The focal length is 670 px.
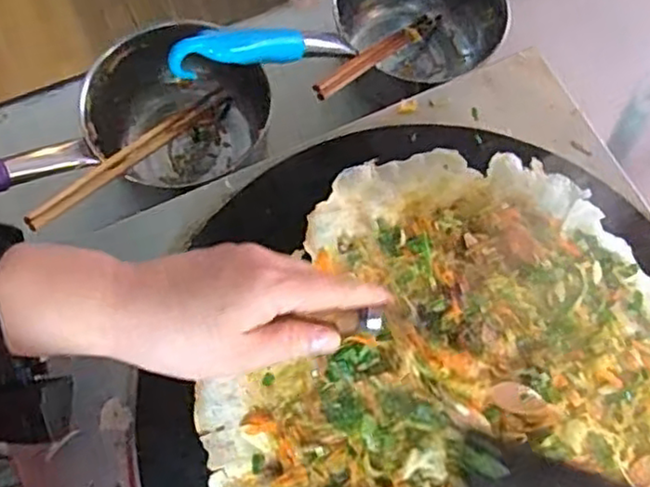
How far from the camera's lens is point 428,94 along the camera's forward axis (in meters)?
0.538

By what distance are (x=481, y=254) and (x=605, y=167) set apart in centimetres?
15.6

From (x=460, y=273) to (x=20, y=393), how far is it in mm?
278

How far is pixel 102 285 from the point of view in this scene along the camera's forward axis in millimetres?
320

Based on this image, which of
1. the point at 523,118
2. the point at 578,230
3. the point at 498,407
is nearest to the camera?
the point at 498,407

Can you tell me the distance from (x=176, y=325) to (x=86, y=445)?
0.568 ft

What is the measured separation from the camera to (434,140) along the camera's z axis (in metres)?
0.496

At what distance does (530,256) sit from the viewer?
46.3 cm

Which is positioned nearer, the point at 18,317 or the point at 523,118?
the point at 18,317

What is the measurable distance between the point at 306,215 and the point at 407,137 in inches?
3.80

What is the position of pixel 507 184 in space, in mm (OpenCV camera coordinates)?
(129, -42, 478)

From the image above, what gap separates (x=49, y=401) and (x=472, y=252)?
10.97 inches

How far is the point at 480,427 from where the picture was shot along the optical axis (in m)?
0.419

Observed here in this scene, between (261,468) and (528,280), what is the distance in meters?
0.213

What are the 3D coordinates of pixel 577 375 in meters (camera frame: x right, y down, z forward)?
(0.165, 0.086, 0.445)

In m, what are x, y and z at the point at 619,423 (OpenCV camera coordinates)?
(0.188, 0.115, 0.437)

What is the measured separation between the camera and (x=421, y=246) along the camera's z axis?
0.462 m

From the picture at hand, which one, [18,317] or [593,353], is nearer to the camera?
[18,317]

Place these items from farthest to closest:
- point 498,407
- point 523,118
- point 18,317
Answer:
point 523,118 > point 498,407 > point 18,317

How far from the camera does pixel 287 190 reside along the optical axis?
475 millimetres

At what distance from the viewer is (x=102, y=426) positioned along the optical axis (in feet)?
1.475

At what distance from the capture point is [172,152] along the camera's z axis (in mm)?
654

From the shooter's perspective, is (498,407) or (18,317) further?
(498,407)
